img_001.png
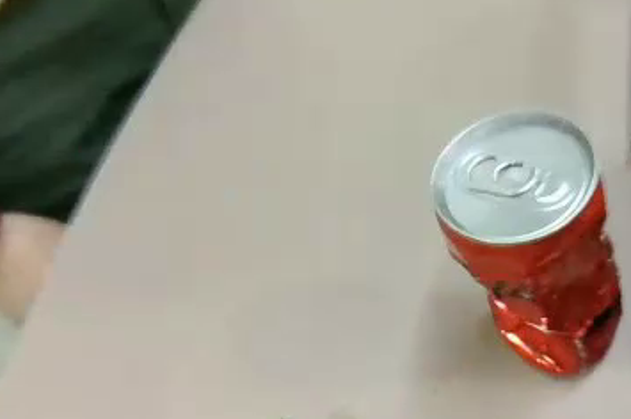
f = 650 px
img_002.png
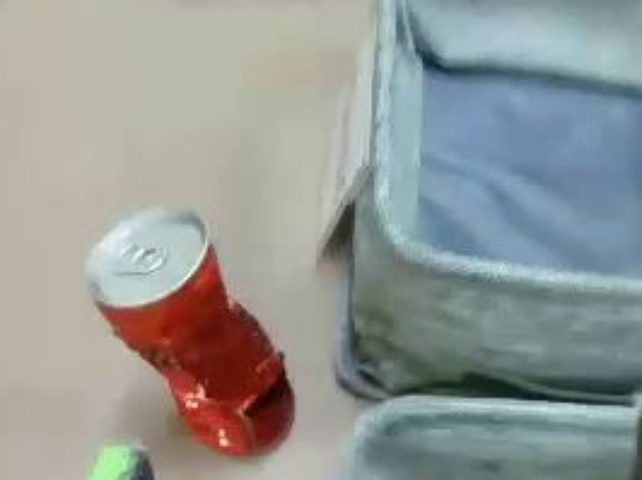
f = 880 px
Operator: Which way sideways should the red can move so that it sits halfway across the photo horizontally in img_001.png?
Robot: Left.
